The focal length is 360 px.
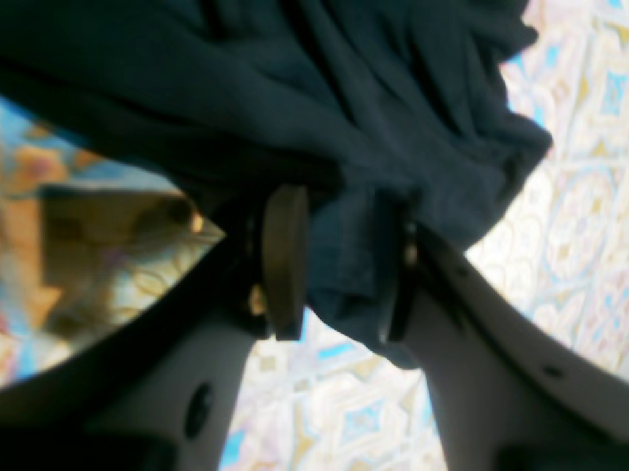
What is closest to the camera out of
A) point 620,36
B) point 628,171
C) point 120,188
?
point 120,188

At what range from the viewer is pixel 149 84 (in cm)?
9.9

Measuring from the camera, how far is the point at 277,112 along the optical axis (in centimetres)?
11.0

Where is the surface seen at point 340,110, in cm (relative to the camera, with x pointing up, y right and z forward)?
(4.3, 0.9, 12.4)

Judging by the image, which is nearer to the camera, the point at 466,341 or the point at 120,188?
the point at 466,341

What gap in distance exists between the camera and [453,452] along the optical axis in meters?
0.074

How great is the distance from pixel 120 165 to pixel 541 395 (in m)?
0.126

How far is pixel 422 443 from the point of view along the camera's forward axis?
23.0 centimetres

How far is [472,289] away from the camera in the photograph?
7.1 cm

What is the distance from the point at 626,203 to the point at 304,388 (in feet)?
0.952

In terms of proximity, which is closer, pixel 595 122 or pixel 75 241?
pixel 75 241

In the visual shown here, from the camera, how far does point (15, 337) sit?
11.8 cm

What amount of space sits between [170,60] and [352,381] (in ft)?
0.539

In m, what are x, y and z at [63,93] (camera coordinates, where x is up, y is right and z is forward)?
(0.040, -0.070, 0.104)

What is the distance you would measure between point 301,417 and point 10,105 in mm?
167

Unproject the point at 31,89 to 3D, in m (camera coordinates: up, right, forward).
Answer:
(0.040, -0.078, 0.102)

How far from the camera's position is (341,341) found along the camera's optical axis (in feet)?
0.583

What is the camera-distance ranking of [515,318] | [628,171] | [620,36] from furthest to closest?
[628,171]
[620,36]
[515,318]

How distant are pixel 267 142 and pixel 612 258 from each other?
0.319 metres

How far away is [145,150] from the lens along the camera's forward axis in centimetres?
10.9

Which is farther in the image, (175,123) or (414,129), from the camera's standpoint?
(414,129)

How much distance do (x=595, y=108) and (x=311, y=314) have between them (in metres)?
0.228

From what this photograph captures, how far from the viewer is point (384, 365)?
0.644 ft
